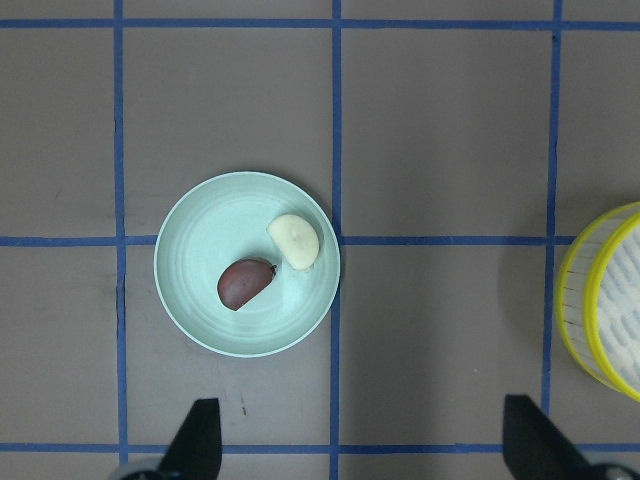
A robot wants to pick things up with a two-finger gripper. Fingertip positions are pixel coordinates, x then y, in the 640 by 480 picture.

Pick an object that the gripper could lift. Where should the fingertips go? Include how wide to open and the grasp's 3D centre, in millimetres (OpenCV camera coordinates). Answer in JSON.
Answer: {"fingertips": [[275, 255], [321, 223]], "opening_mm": 62, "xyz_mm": [-29, 0, 509]}

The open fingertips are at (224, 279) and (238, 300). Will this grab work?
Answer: No

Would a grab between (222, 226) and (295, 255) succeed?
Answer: No

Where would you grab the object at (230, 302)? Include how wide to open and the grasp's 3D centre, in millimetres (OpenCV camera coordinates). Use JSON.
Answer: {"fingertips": [[229, 254], [265, 299]], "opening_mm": 63, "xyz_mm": [-84, 41, 505]}

